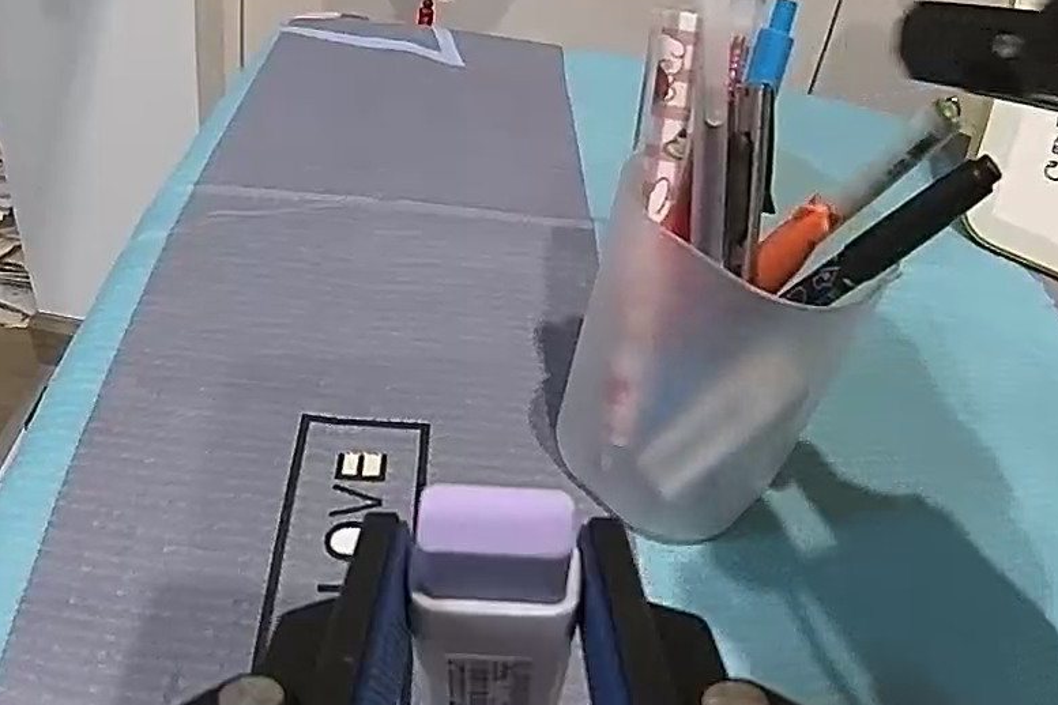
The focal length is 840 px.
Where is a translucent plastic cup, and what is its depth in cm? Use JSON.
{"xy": [700, 379], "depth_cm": 19.7}
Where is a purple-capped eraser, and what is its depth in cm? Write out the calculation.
Pixel: (496, 545)
Edges: (416, 539), (574, 547)
Apparent span = √((574 − 416)² + (547 − 539)²) = 158 px
Physical span ≈ 2.2 cm
Distance from the camera = focal length × physical span ÷ apparent span = 840 × 2.2 ÷ 158 = 11.7 cm
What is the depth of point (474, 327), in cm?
29.1
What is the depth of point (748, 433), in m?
0.207
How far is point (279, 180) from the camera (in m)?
0.340
